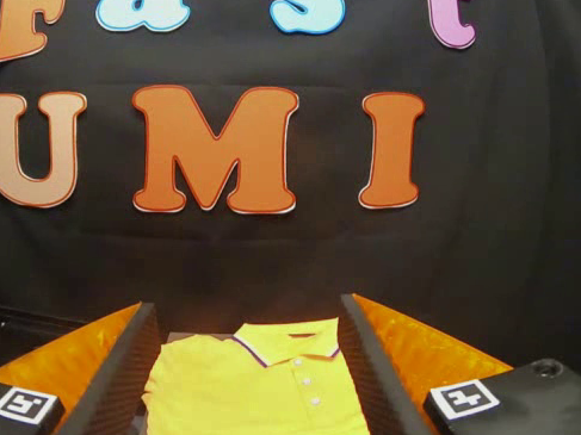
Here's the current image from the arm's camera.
* **depth at the spot at pixel 539,33:** 98.5 centimetres
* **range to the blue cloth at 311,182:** No blue cloth in view
* **Euclidean distance the spot at pixel 329,412 to the spot at pixel 515,294:** 102.8 centimetres
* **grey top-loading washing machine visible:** No
